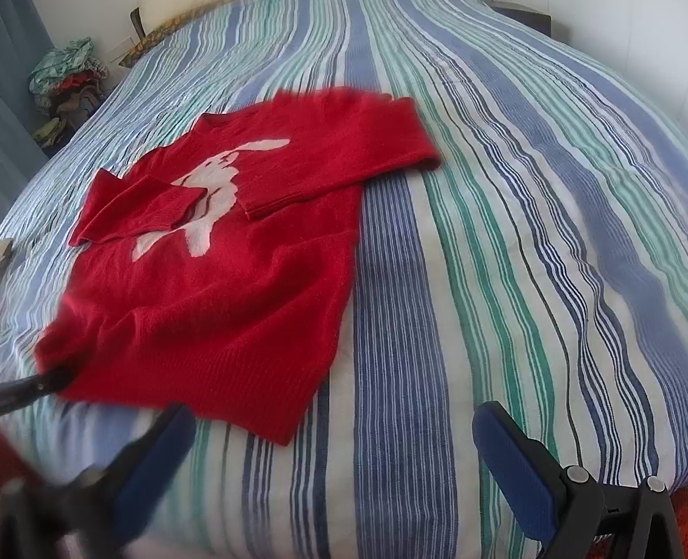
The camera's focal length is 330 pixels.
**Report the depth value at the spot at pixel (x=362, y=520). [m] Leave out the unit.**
0.13

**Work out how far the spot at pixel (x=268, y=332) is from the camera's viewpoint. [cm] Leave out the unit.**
20

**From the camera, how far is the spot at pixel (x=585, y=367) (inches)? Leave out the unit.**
6

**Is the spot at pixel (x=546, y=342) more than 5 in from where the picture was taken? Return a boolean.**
True

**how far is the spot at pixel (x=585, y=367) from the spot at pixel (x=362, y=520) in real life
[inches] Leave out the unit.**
6

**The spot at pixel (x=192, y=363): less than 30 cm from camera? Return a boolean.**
True

